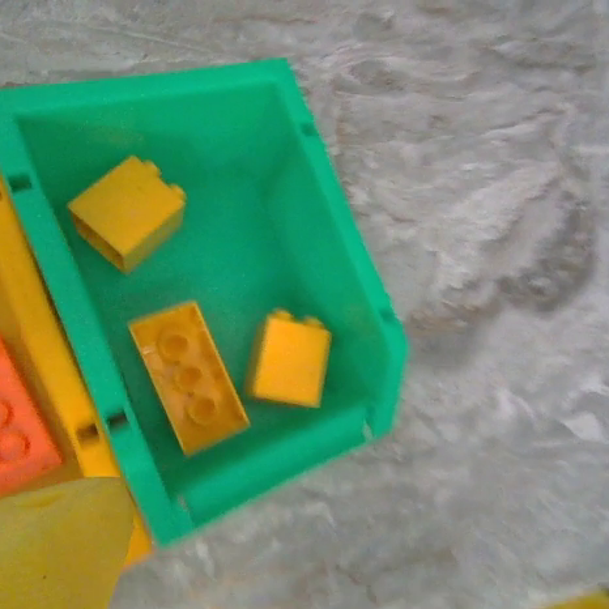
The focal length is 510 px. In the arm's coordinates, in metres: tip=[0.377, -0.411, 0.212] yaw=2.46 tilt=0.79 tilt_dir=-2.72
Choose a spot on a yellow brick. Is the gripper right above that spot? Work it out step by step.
Yellow brick: pixel (178, 349)
Spot straight below the gripper: (247, 470)
Offset right in the image ~ -0.032 m
Offset up in the image ~ 0.054 m
Image right, in the arm's axes = (cos(yaw), sin(yaw)) = (cos(2.46), sin(2.46)) = (-0.777, 0.630)
Image up, in the arm's axes = (-sin(yaw), cos(yaw)) = (-0.630, -0.777)
Move = offset right * image right + offset up * image up = -0.032 * (-0.777, 0.630) + 0.054 * (-0.630, -0.777) = (-0.009, -0.062) m
Target = tip + move = (0.377, -0.411) + (-0.009, -0.062) = (0.368, -0.473) m
Length of the move = sqrt((-0.009)**2 + (-0.062)**2) = 0.063 m
Lined up (within 0.02 m)? 0.063 >= 0.02, so no
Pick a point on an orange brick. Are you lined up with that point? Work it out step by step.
Orange brick: pixel (3, 441)
Spot straight below the gripper: (247, 470)
Offset right in the image ~ -0.098 m
Offset up in the image ~ 0.012 m
Image right, in the arm's axes = (cos(yaw), sin(yaw)) = (cos(2.46), sin(2.46)) = (-0.777, 0.630)
Image up, in the arm's axes = (-sin(yaw), cos(yaw)) = (-0.630, -0.777)
Move = offset right * image right + offset up * image up = -0.098 * (-0.777, 0.630) + 0.012 * (-0.630, -0.777) = (0.069, -0.071) m
Target = tip + move = (0.377, -0.411) + (0.069, -0.071) = (0.446, -0.482) m
Length of the move = sqrt(0.069**2 + (-0.071)**2) = 0.099 m
Lined up (within 0.02 m)? 0.099 >= 0.02, so no
